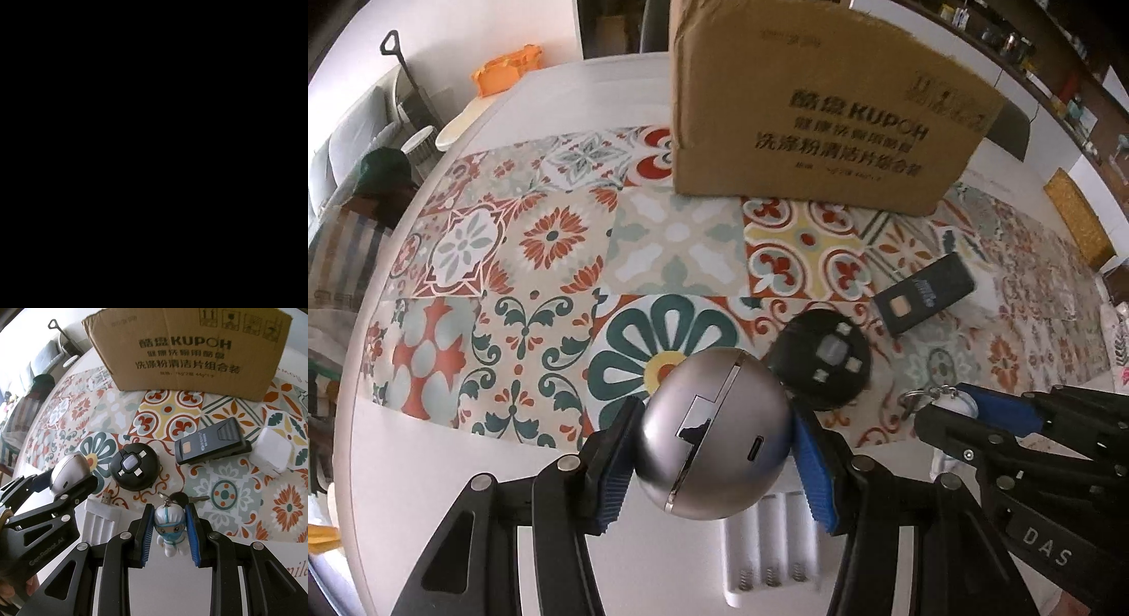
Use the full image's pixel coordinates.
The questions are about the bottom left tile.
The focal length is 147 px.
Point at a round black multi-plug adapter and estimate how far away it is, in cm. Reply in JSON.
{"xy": [134, 469], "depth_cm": 14.4}
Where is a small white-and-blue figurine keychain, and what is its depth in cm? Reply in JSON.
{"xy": [171, 531], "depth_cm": 9.8}
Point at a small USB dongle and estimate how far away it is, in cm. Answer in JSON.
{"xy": [106, 497], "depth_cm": 16.6}
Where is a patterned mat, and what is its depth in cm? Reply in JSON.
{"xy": [227, 493], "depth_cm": 14.8}
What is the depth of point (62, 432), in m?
0.223
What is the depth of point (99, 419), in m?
0.209
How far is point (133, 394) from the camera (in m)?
0.212
